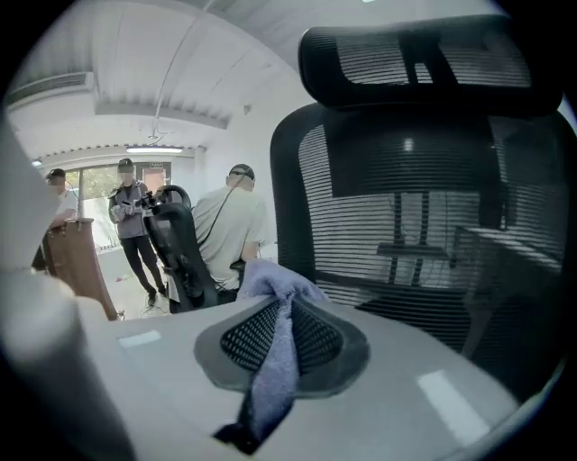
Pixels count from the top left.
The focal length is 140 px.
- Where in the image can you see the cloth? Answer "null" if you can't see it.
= [275, 342]
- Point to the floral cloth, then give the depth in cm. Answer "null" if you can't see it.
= null
